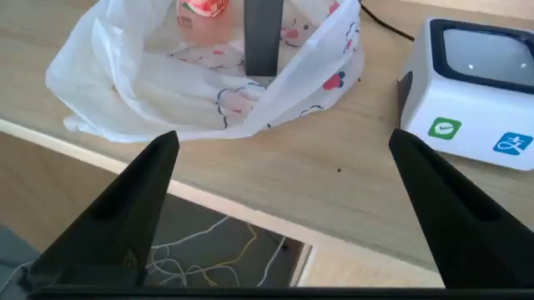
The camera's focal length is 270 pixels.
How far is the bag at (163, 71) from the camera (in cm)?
24.3
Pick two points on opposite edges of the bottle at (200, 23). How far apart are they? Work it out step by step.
Physical span ≈ 6.4 cm
Opposite edges: (178, 23), (231, 23)
Span in pixels = 231 - 178 = 53 px
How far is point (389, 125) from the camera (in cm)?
24.7
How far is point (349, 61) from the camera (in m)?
0.271
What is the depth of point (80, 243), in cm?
6.6
